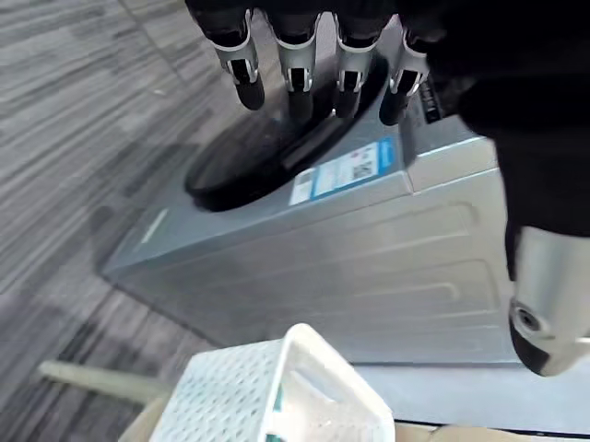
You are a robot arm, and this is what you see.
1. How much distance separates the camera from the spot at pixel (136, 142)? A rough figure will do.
around 73 cm
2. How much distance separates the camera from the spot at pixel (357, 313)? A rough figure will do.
around 53 cm
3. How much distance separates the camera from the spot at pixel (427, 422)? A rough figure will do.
around 56 cm
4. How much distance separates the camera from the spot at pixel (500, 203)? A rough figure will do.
around 31 cm
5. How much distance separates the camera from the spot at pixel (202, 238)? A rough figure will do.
around 44 cm
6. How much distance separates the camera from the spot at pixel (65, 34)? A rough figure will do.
around 64 cm
